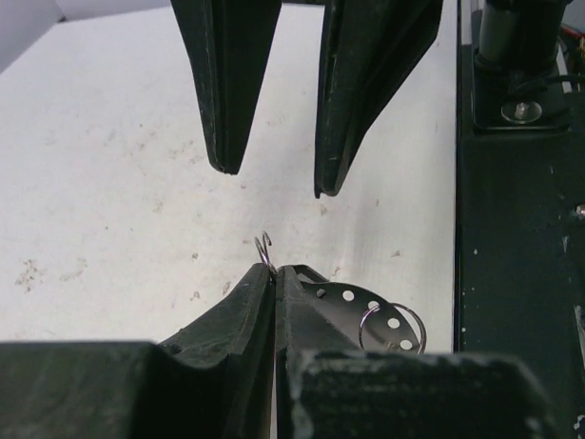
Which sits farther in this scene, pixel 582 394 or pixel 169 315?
pixel 169 315

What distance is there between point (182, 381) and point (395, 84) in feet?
0.455

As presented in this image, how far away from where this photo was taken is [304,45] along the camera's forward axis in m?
0.502

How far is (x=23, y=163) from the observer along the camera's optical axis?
1.574 ft

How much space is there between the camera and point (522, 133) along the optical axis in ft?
1.085

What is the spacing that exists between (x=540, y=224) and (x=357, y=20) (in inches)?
8.96

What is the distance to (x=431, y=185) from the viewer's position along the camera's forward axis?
1.052 ft

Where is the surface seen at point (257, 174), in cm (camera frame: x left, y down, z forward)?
(3.2, -4.0, 37.3)

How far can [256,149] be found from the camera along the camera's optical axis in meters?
0.397

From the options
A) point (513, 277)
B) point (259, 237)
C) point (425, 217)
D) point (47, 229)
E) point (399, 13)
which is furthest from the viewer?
point (47, 229)

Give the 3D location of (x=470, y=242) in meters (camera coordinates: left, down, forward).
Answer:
(-0.122, 0.016, 0.281)

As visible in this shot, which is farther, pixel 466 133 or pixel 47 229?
pixel 47 229

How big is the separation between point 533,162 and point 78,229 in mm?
392

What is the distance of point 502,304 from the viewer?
0.819 feet

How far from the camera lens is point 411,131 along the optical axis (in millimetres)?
364

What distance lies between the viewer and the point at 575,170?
298 millimetres

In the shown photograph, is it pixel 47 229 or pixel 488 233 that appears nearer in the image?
pixel 488 233

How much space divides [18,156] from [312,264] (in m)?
0.409

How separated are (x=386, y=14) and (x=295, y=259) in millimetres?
211

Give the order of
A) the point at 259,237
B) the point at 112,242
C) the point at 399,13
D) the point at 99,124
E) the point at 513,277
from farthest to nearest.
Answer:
the point at 99,124 → the point at 112,242 → the point at 259,237 → the point at 513,277 → the point at 399,13

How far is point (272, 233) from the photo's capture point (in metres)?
0.326

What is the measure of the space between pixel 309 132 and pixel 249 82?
24.1 cm

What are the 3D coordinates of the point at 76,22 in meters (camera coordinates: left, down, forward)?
(0.395, -0.360, 0.746)
